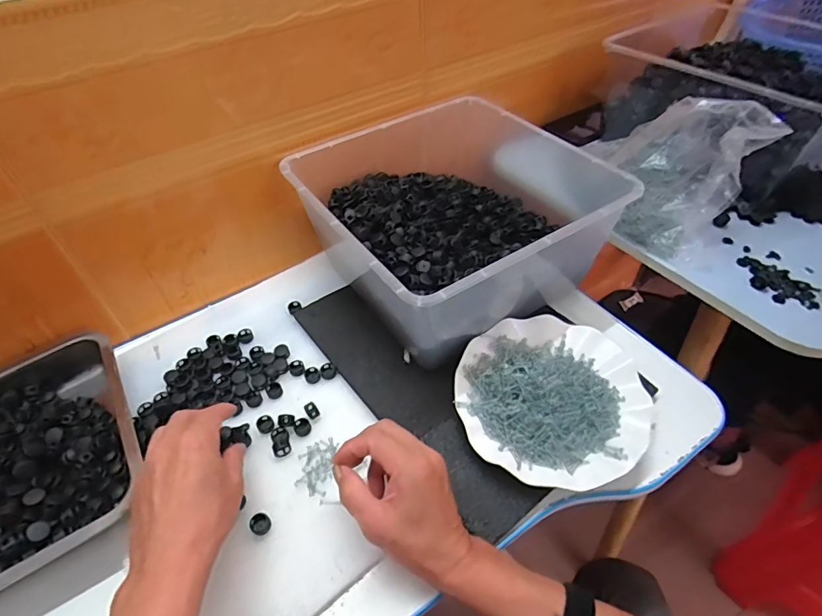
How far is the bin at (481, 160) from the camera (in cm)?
58.6
